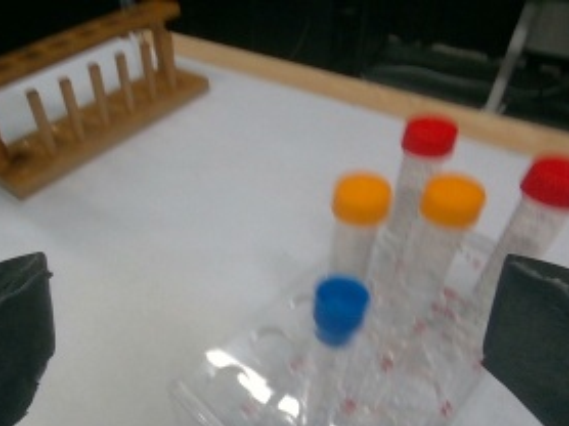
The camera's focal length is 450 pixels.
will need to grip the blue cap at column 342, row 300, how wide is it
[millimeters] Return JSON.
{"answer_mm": 14}
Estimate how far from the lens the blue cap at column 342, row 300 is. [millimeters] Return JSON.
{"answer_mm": 131}
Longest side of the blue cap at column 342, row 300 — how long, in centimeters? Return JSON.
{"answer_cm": 2.1}
